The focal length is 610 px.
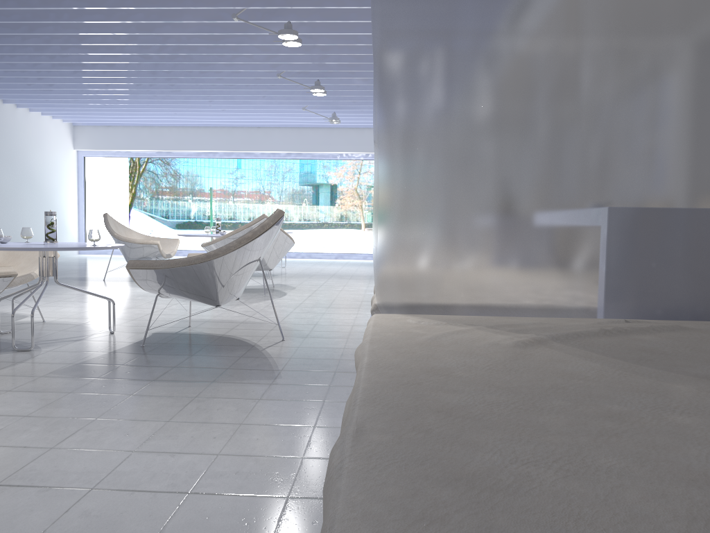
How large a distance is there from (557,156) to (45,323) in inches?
134

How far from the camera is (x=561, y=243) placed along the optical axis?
80.2 inches

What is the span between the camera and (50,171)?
35.9 feet

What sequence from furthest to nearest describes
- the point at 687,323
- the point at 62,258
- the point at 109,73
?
the point at 62,258 → the point at 109,73 → the point at 687,323

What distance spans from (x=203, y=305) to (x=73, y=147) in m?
8.29

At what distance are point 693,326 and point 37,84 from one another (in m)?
8.97

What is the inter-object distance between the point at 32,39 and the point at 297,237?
24.8ft

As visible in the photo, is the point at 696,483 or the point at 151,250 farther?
the point at 151,250

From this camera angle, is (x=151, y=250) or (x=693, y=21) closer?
(x=693, y=21)

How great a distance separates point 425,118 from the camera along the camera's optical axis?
203cm

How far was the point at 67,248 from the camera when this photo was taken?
10.3 feet

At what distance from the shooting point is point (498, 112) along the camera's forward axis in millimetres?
2009

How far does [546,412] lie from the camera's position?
923mm

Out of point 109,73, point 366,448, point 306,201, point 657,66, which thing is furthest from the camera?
point 306,201

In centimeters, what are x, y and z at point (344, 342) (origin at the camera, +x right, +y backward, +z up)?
(-6, -353, -44)

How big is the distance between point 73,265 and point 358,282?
4.62 m

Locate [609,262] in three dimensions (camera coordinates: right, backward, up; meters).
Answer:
(0.83, -2.02, 0.01)

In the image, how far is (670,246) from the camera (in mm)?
2017

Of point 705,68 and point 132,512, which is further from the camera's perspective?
point 705,68

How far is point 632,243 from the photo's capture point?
6.58ft

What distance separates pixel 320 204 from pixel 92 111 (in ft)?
16.1

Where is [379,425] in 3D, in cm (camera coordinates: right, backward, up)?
(3, -86, -22)

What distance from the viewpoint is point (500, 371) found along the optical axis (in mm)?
1178
